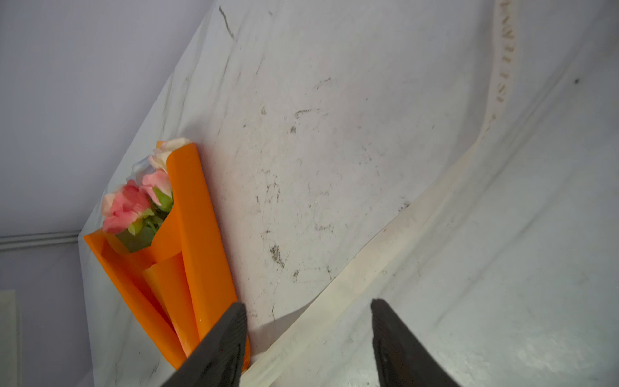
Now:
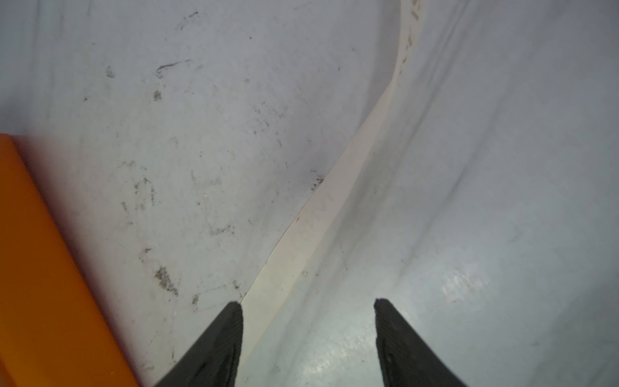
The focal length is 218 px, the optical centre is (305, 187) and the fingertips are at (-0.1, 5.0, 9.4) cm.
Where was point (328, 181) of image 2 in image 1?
[413, 206]
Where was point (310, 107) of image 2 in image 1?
[405, 151]
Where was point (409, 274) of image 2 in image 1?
[474, 291]
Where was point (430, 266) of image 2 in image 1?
[495, 288]
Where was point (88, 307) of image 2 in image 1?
[226, 261]
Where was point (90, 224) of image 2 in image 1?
[232, 207]
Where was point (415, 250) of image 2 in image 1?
[482, 272]
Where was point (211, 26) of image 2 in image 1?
[338, 89]
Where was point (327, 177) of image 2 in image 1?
[412, 203]
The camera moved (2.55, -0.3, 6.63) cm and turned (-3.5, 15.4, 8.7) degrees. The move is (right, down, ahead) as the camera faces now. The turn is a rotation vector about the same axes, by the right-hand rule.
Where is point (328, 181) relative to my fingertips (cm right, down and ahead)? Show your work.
Same point in image 1: (413, 206)
Lens distortion: small
With the camera's turn undone = (413, 206) rotated by (3.5, -15.4, -8.7) degrees = (348, 181)
Disparity in x = 348 − 328 = 20 px
Pixels from centre = 348 − 305 = 43 px
Depth = (focal length × move right − pixels from centre × move ahead) / disparity = (218 × 2.55 − 43 × 6.63) / 20 = (555.9 − 285.09) / 20 = 270.81 / 20 = 13.5 cm
Right of the camera = (x − centre x) × depth / focal length = (328 − 305) × 13.5 / 218 = 1.4 cm
Down from the camera = (y − centre y) × depth / focal length = (181 − 187) × 13.5 / 218 = -0.4 cm
Offset = (right, down, depth) − fingertips = (1.4, -0.4, 13.5) − (-0.1, 5.0, 9.4) = (1.5, -5.4, 4.1) cm
Between the fingers? no
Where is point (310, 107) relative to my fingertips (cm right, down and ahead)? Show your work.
Same point in image 1: (405, 151)
Lens distortion: small
With the camera's turn undone = (405, 151) rotated by (3.5, -15.4, -8.7) degrees = (335, 131)
Disparity in x = 335 − 310 = 25 px
Pixels from centre = 335 − 305 = 30 px
Depth = (focal length × move right − pixels from centre × move ahead) / disparity = (218 × 2.55 − 30 × 6.63) / 25 = (555.9 − 198.9) / 25 = 357 / 25 = 14.3 cm
Right of the camera ≈ 0.3 cm
Down from the camera ≈ -4.9 cm
Offset = (right, down, depth) − fingertips = (0.3, -4.9, 14.3) − (-0.1, 5.0, 9.4) = (0.4, -9.9, 4.9) cm
Between the fingers? no
